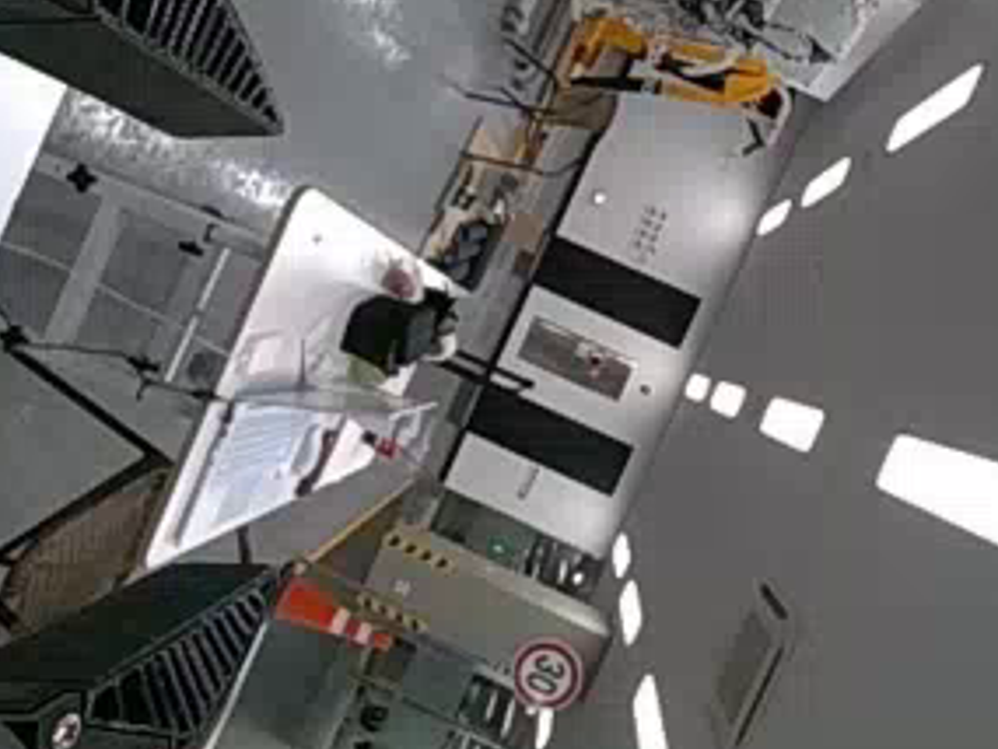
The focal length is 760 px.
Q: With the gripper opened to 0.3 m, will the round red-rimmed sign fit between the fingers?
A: No.
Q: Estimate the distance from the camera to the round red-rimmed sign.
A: 5.01 m, roughly.
